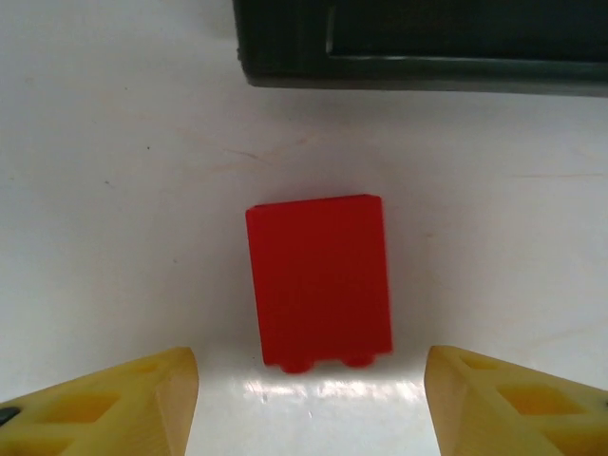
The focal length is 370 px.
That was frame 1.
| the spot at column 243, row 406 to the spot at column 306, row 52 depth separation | 4 cm. |
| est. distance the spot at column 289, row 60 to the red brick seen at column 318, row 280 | 5 cm. |
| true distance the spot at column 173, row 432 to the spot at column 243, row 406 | 3 cm. |
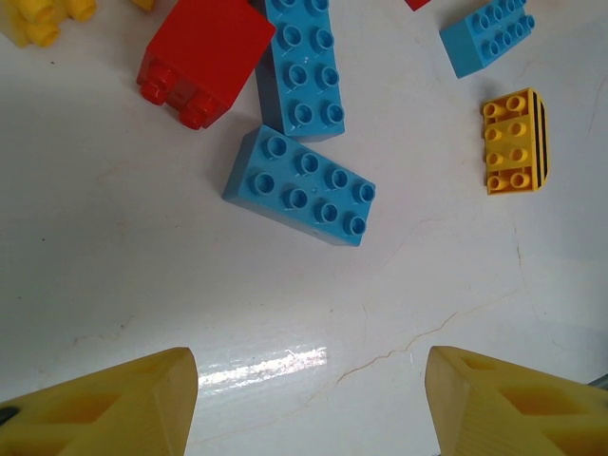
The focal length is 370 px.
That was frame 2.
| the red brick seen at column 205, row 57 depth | 13 cm. |
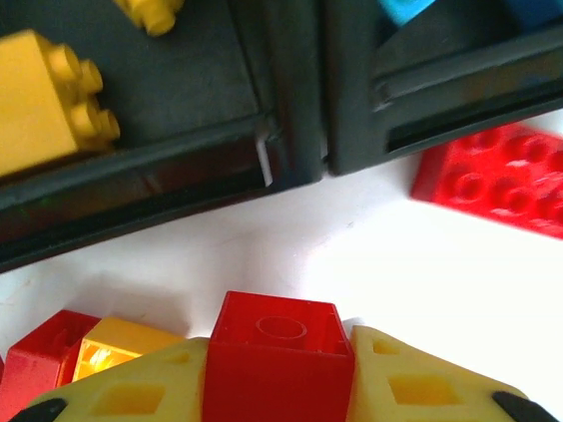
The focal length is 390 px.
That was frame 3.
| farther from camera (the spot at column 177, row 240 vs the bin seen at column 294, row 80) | The spot at column 177, row 240. |
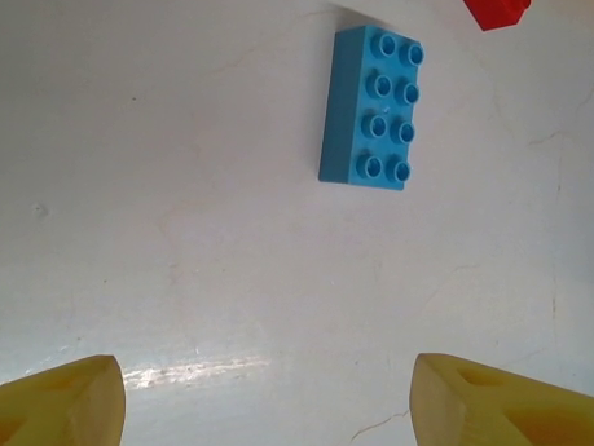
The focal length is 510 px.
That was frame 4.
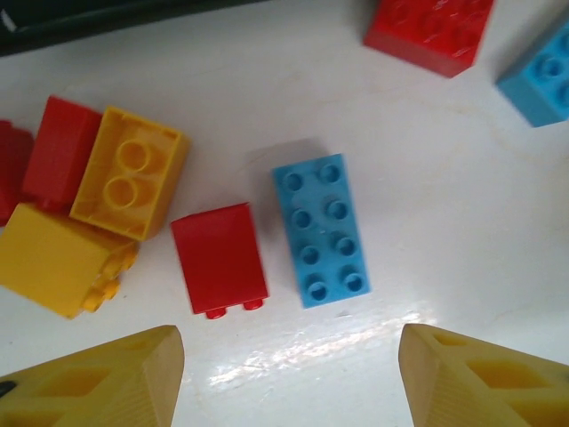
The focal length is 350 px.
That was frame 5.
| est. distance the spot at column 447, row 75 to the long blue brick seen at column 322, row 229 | 10 cm. |
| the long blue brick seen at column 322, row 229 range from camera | 15 cm. |
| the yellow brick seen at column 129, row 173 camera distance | 15 cm. |
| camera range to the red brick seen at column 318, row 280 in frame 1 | 9 cm. |
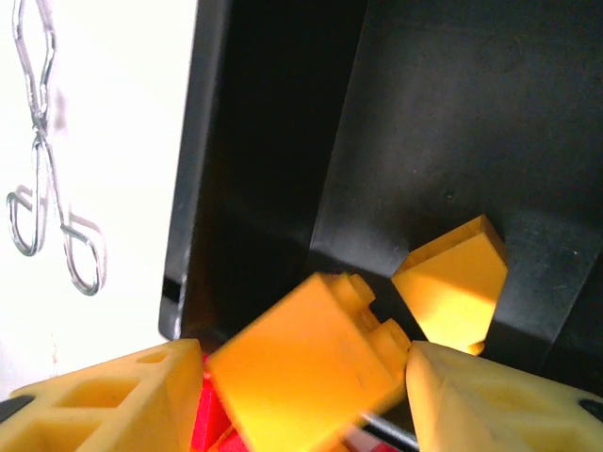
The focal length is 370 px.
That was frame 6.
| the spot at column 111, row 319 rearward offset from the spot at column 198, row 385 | 15 cm. |
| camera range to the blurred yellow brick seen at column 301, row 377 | 9 cm. |
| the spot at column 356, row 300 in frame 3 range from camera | 15 cm. |
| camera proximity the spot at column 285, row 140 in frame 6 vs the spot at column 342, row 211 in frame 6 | The spot at column 285, row 140 in frame 6. |
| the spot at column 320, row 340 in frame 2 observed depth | 18 cm. |
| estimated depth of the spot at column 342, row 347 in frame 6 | 9 cm. |
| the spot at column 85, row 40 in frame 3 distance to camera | 13 cm. |
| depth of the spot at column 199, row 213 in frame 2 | 15 cm. |
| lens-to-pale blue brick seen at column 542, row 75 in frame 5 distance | 15 cm. |
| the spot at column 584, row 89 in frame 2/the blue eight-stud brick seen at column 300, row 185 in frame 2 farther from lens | The spot at column 584, row 89 in frame 2. |
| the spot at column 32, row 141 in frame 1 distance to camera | 10 cm. |
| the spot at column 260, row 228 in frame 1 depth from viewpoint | 9 cm. |
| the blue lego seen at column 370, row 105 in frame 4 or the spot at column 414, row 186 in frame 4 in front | The blue lego seen at column 370, row 105 in frame 4. |
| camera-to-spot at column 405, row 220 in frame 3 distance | 14 cm. |
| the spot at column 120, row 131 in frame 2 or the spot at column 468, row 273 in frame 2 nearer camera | The spot at column 120, row 131 in frame 2. |
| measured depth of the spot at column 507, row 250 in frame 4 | 30 cm. |
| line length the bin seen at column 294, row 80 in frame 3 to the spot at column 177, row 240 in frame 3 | 8 cm. |
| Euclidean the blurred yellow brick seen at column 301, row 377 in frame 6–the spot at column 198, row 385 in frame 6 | 3 cm. |
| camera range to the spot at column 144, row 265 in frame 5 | 17 cm. |
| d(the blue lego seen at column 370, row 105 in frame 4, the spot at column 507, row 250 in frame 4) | 15 cm. |
